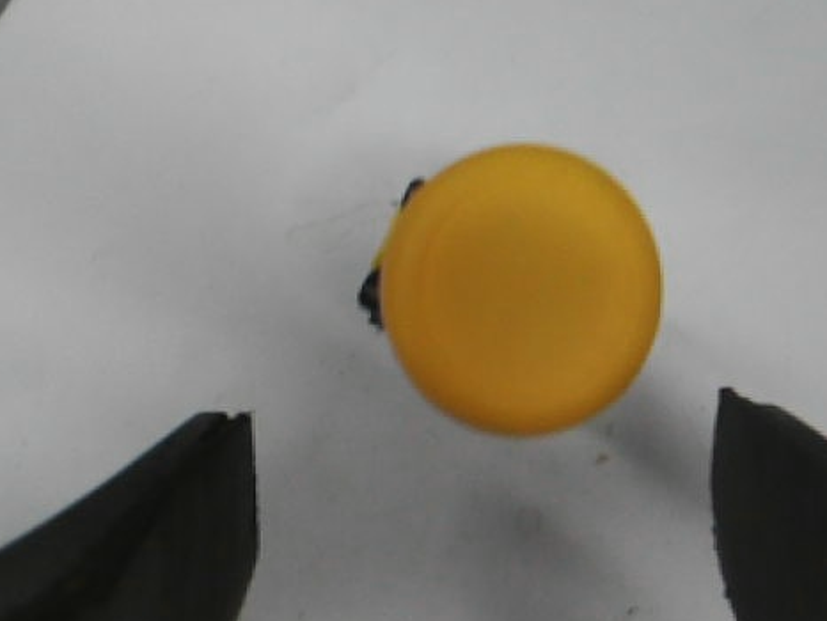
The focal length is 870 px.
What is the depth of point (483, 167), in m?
0.119
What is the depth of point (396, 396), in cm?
19.1
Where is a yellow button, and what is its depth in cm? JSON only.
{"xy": [520, 267], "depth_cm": 11.8}
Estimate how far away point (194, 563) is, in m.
0.097
